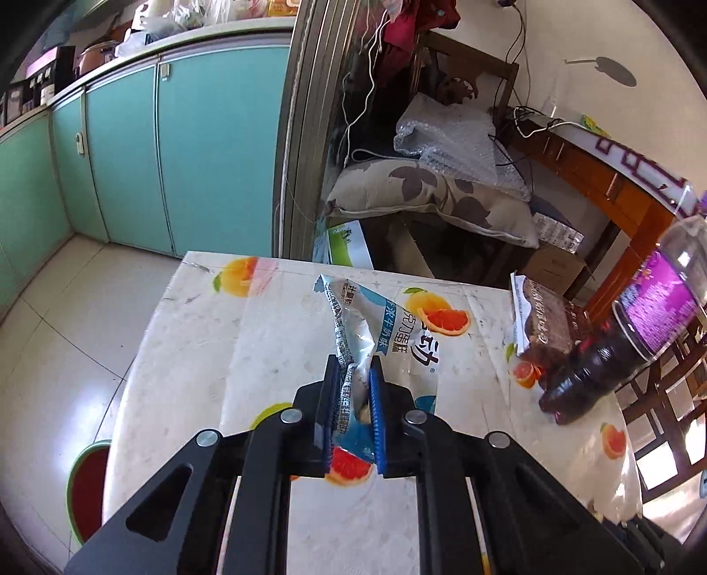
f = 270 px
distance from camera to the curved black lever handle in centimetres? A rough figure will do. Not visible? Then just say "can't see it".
can't see it
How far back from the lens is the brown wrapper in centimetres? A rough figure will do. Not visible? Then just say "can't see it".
23 cm.
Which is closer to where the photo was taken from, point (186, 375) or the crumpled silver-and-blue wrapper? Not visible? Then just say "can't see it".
The crumpled silver-and-blue wrapper.
